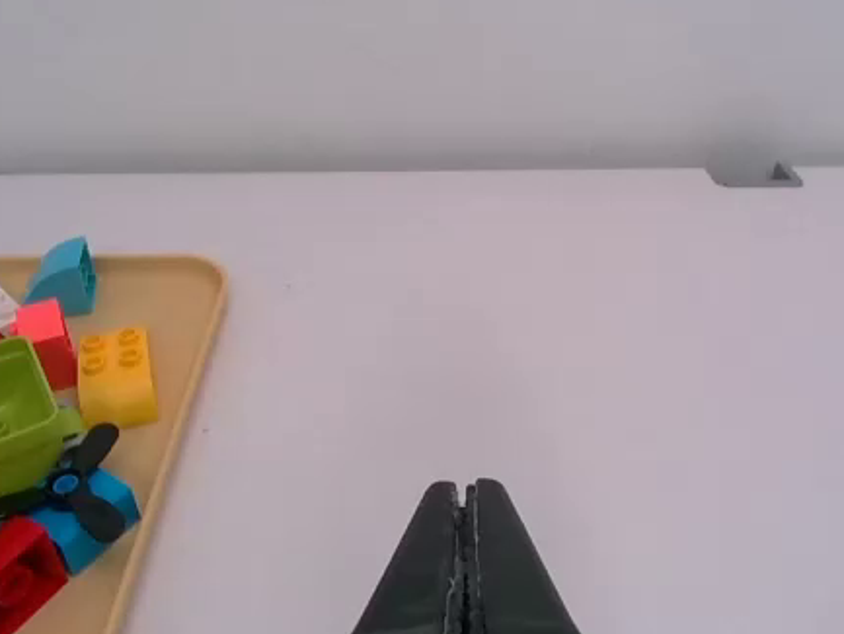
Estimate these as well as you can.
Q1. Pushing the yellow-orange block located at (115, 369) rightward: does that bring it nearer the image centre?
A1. yes

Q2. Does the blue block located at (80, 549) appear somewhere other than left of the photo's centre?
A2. no

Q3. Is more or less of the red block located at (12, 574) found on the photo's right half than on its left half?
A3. less

